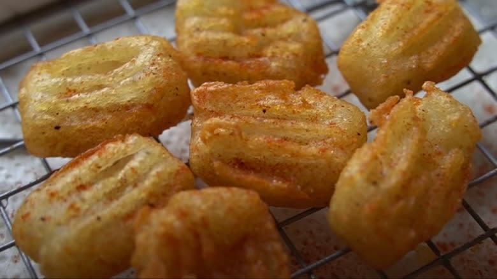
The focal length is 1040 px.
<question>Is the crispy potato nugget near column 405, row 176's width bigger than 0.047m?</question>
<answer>No</answer>
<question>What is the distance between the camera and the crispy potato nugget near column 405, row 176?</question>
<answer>0.225m</answer>
